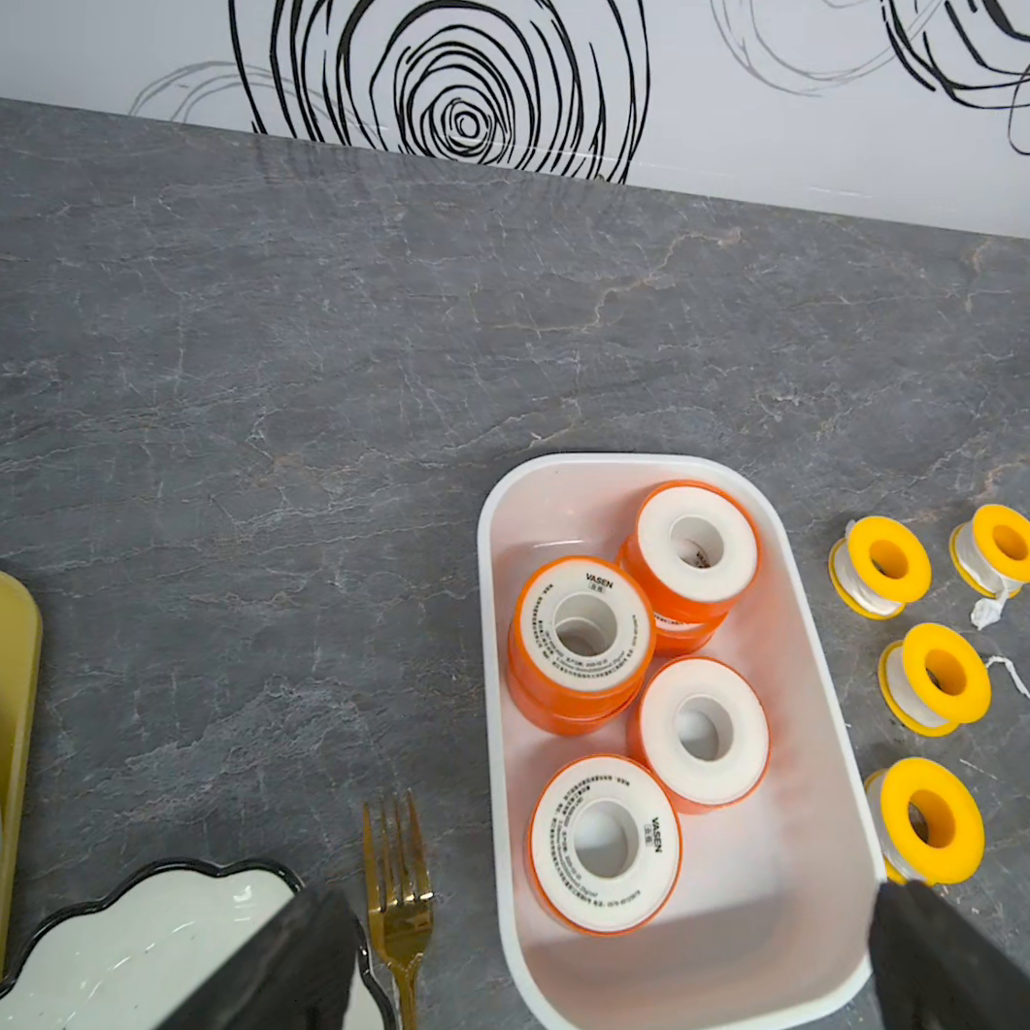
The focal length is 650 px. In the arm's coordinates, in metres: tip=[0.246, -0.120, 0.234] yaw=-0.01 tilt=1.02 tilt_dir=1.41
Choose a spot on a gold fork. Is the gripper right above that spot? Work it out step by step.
Gold fork: at (399, 921)
Spot straight below the gripper: (498, 936)
Offset right in the picture ≈ -0.038 m
Offset up in the picture ≈ 0.006 m
Picture right, in the arm's axes = (cos(yaw), sin(yaw)) = (cos(-0.01), sin(-0.01)) = (1.000, -0.010)
Picture up, in the arm's axes = (-sin(yaw), cos(yaw)) = (0.010, 1.000)
Move = offset right × picture right + offset up × picture up = -0.038 × (1.000, -0.010) + 0.006 × (0.010, 1.000) = (-0.038, 0.006) m
New position = tip + move = (0.246, -0.120) + (-0.038, 0.006) = (0.208, -0.114) m
Length of the move = √((-0.038)² + 0.006²) = 0.038 m
Lined up (within 0.02 m)? 0.038 ≥ 0.02, so no
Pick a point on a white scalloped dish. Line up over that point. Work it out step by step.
White scalloped dish: at (109, 972)
Spot straight below the gripper: (498, 936)
Offset right in the picture ≈ -0.141 m
Offset up in the picture ≈ -0.011 m
Picture right, in the arm's axes = (cos(yaw), sin(yaw)) = (cos(-0.01), sin(-0.01)) = (1.000, -0.010)
Picture up, in the arm's axes = (-sin(yaw), cos(yaw)) = (0.010, 1.000)
Move = offset right × picture right + offset up × picture up = -0.141 × (1.000, -0.010) + (-0.011) × (0.010, 1.000) = (-0.141, -0.010) m
New position = tip + move = (0.246, -0.120) + (-0.141, -0.010) = (0.105, -0.130) m
Length of the move = √((-0.141)² + (-0.010)²) = 0.141 m
Lined up before the move (within 0.02 m)? 0.141 ≥ 0.02, so no
